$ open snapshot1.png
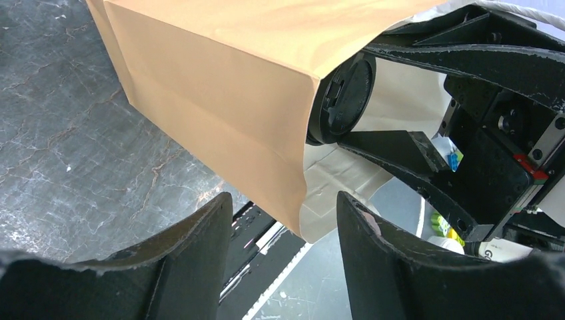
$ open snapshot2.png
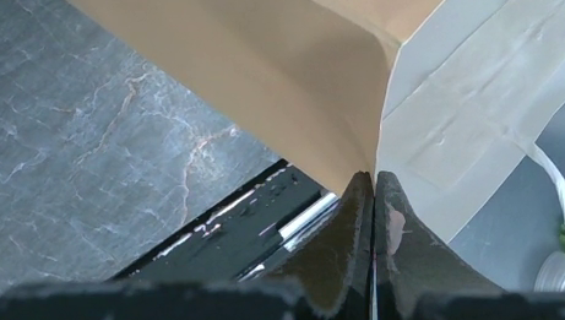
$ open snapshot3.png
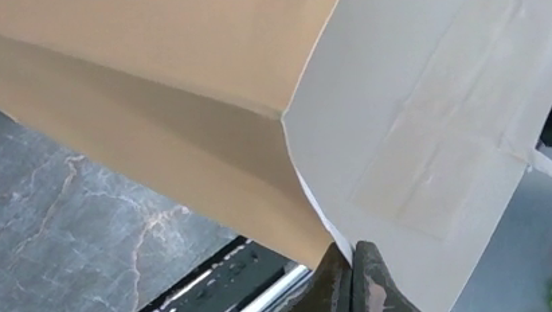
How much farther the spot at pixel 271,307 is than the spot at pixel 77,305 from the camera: 87 millimeters.
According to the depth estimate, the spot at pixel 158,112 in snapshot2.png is 372 millimeters from the camera.
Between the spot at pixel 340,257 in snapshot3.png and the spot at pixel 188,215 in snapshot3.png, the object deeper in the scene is the spot at pixel 188,215 in snapshot3.png.
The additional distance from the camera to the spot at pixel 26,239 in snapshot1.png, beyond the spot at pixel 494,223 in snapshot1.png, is 85 millimeters.
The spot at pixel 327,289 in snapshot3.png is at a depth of 105 millimeters.
